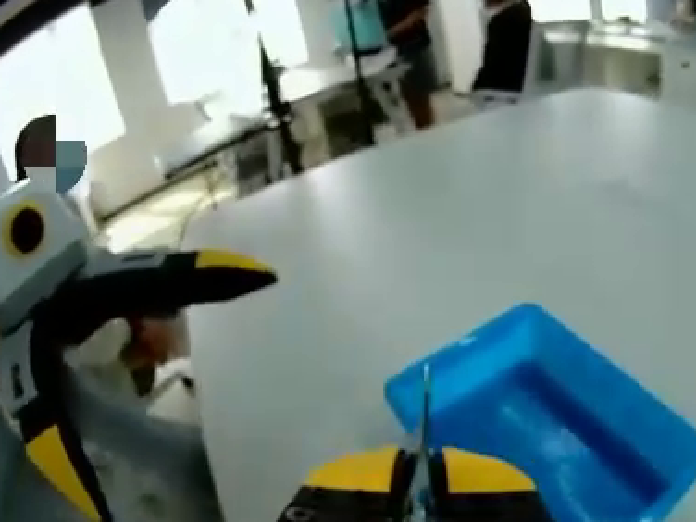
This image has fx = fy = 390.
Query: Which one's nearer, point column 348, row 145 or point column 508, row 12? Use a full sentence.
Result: Between point column 348, row 145 and point column 508, row 12, the one more in the foreground is point column 508, row 12.
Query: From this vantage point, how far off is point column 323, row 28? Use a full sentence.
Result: The depth of point column 323, row 28 is 3.75 m.
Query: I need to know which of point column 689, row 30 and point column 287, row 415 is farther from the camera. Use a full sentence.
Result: Between point column 689, row 30 and point column 287, row 415, the object deeper in the scene is point column 689, row 30.
